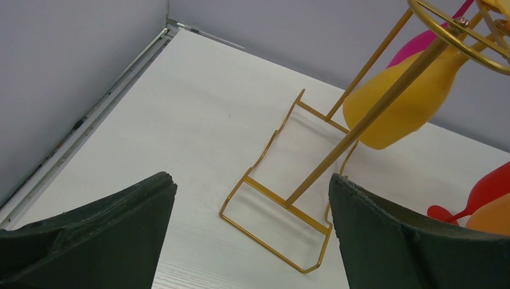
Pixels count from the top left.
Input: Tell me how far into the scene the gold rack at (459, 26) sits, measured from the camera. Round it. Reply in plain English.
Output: The camera's distance to the gold rack comes out to 17 centimetres.
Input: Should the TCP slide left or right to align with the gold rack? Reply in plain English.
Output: The side of the gripper that the gold rack is on is the right.
